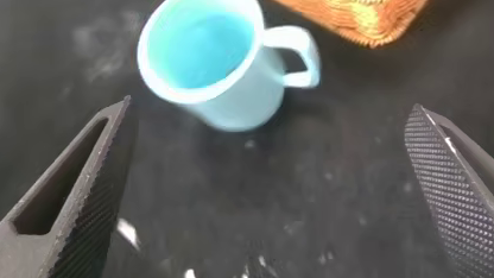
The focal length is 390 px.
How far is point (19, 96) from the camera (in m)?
0.399
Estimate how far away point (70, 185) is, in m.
0.096
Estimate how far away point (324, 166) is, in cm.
28.0
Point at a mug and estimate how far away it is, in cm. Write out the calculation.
Pixel: (211, 63)
Opposite edges: (156, 10), (281, 98)
Apparent size = √((281 − 156)² + (98 − 10)²) = 153 px
Physical size ≈ 10.0 cm
Distance from the camera = focal length × physical size ÷ apparent size = 390 × 10.0 ÷ 153 = 25.5 cm
